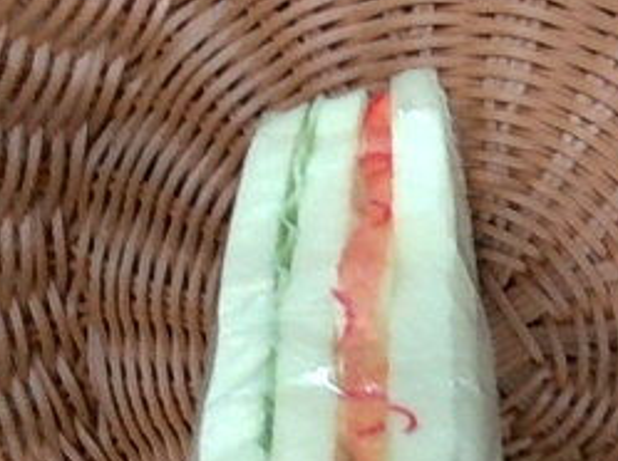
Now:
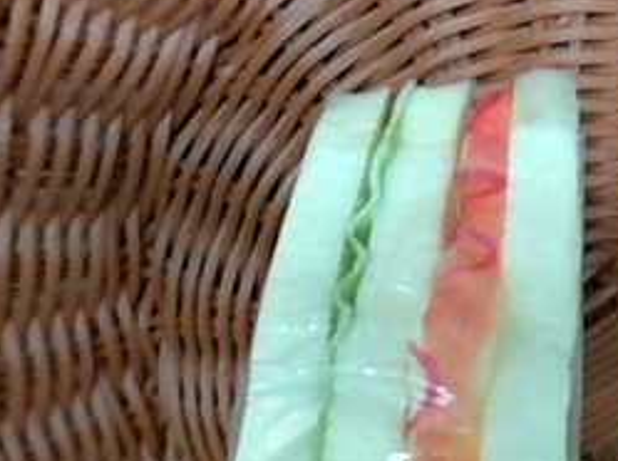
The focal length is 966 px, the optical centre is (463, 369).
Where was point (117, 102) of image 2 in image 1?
[38, 116]
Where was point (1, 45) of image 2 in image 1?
out of view
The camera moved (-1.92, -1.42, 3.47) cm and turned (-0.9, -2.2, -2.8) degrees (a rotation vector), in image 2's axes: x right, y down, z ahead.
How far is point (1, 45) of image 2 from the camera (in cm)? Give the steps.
Match in image 1: out of view, so can't triangulate
Depth by eye ≈ 18.3 cm
